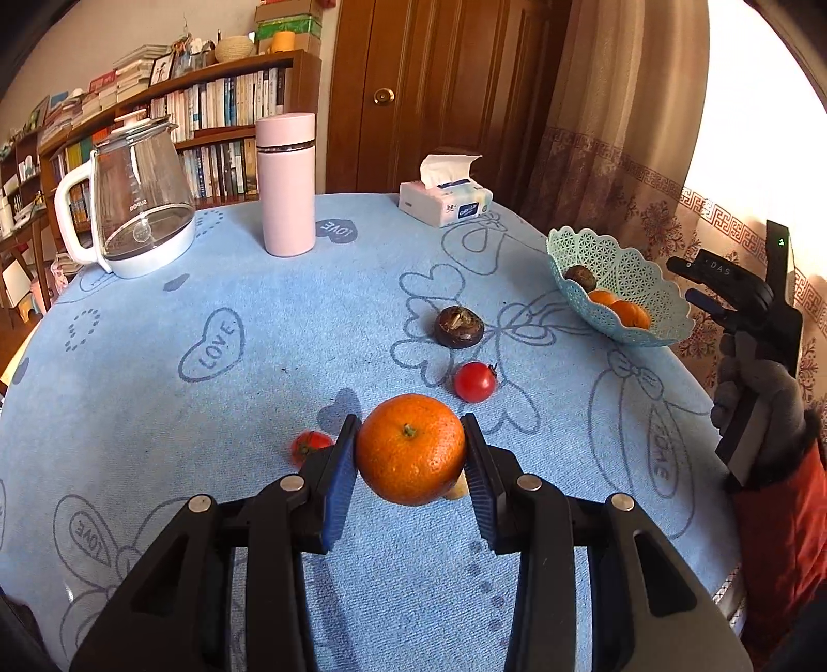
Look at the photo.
What's the minimum gripper opening that fits around the dark brown fruit, in centimetres? Roughly is fine.
about 4 cm
Find the true width of the red tomato. Report lengths in centimetres. Roughly is fine.
about 3 cm
Need depth of the basket from the camera. Report lengths in centimetres. Roughly is fine.
about 36 cm
the depth at the pink flask, in centimetres? Roughly is fine.
about 29 cm
When you look at this picture and think about how far things are from the camera, which would you say is nearer, the blue tablecloth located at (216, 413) or the tissue box?
the blue tablecloth
